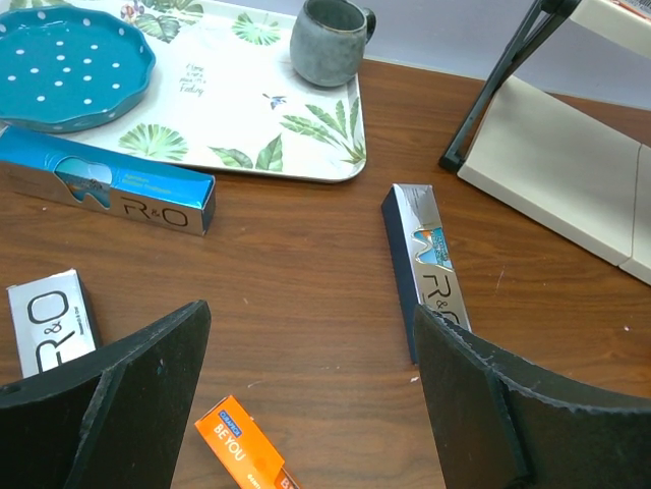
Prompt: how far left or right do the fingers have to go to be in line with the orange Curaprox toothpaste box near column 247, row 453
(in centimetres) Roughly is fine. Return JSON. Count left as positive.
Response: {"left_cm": 5}

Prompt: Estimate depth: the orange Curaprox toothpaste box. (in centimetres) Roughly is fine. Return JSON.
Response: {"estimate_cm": 28}

